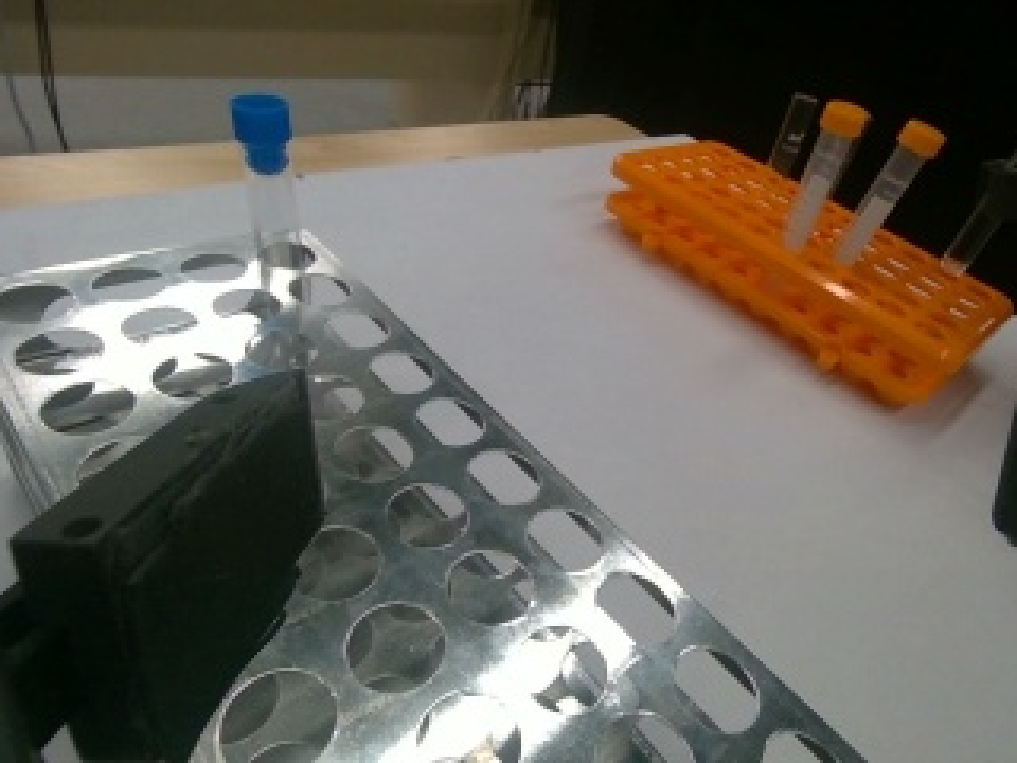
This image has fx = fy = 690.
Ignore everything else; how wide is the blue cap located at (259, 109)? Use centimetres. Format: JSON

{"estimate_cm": 1.5}

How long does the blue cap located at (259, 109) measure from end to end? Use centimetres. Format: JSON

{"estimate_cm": 2.2}

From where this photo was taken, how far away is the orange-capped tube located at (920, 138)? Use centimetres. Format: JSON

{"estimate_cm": 35.2}

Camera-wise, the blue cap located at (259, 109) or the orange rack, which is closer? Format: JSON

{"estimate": "blue cap"}

